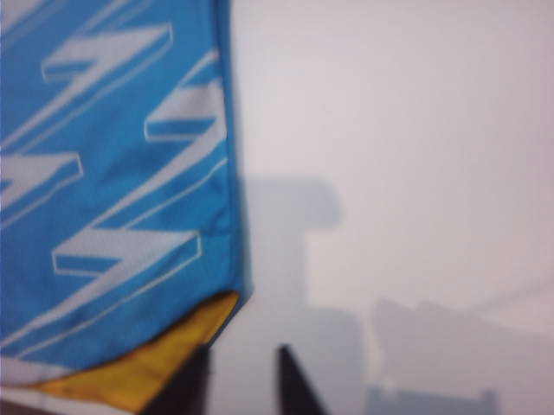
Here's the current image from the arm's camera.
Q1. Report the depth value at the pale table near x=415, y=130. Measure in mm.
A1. 183 mm

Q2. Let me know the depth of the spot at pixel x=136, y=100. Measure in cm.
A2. 22.6 cm

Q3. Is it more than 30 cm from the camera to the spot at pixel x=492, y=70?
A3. nope

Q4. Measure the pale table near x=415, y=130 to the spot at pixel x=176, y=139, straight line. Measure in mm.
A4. 125 mm

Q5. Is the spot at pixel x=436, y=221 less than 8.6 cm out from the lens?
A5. nope

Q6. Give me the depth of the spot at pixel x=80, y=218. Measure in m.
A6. 0.225 m

